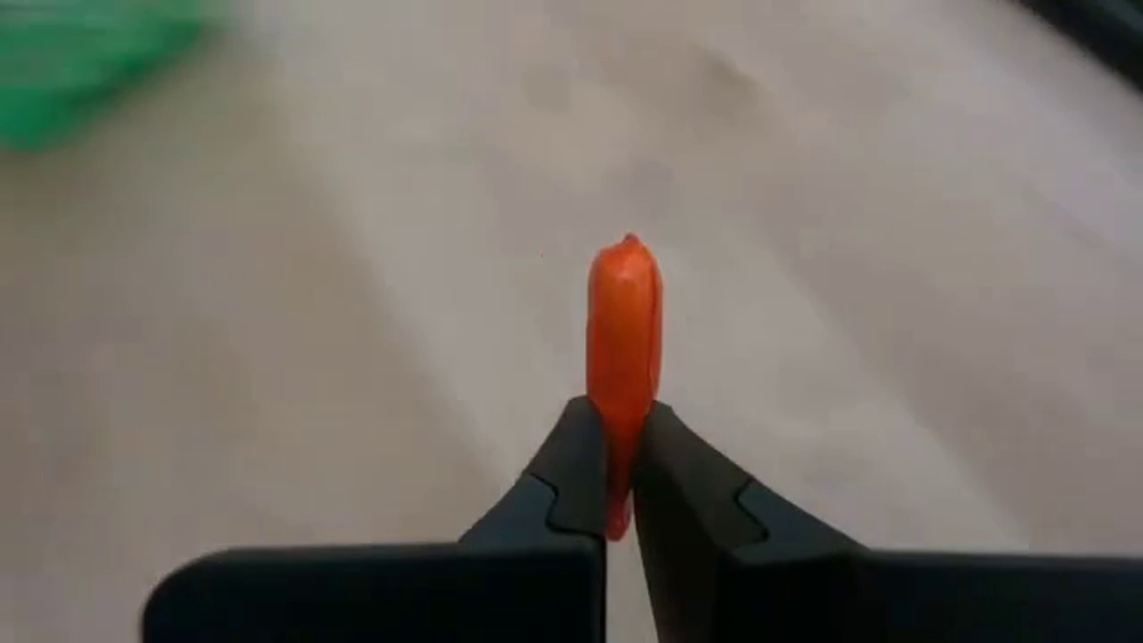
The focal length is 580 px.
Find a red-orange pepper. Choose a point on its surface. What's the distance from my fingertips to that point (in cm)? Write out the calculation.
Where the fingertips would meet: at (631, 424), depth ≈ 10.9 cm
Red-orange pepper: at (624, 358), depth ≈ 9.6 cm
Forward = object depth - fingertip depth = 9.6 - 10.9 = -1.3 cm
Right of the fingertips ≈ -0.3 cm
Down from the fingertips ≈ -1.3 cm
Straight-line distance = √(forward² + right² + down²) = √((-1.3)² + (-0.3)² + (-1.3)²) = 1.9 cm
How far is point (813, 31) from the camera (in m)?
0.257
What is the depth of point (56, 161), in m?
0.300
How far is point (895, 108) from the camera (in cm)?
24.1
